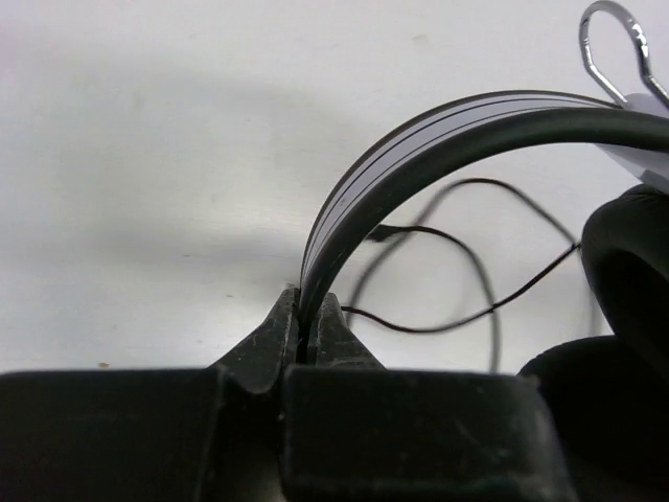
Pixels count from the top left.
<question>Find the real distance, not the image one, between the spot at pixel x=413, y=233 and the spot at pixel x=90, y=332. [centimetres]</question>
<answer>29 centimetres</answer>
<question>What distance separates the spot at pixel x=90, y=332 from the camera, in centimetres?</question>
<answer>31 centimetres</answer>
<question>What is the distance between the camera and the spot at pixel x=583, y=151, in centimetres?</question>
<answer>49 centimetres</answer>
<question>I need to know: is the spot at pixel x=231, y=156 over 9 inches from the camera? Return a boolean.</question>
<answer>true</answer>
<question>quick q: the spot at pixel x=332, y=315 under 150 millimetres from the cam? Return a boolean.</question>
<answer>true</answer>
